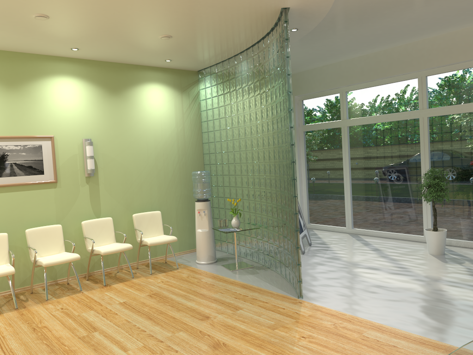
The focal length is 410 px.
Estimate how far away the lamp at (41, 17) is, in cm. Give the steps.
Opposite edges: (33, 16), (49, 17)
Physical span ≈ 17.2 cm
Span in pixels = √((49 − 33)² + (17 − 16)²) = 16 px
Distance = focal length × physical span / span in pixels = 410 × 17.2 / 16 = 440.8 cm
